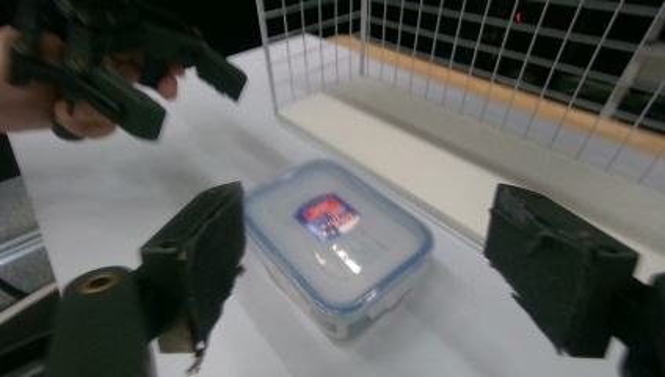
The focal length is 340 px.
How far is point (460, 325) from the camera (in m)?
0.224
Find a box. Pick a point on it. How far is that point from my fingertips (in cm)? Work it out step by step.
Where the fingertips would meet: pixel (358, 214), depth ≈ 11.2 cm
Box: pixel (345, 245), depth ≈ 21.0 cm
Forward = object depth - fingertip depth = 21.0 - 11.2 = 9.8 cm
Right of the fingertips ≈ 0.0 cm
Down from the fingertips ≈ 2.7 cm
Total distance = sqrt(forward^2 + right^2 + down^2) = sqrt(9.8^2 + 0.0^2 + 2.7^2) = 10.2 cm
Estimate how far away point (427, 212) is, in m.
0.298
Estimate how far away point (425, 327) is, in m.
0.224
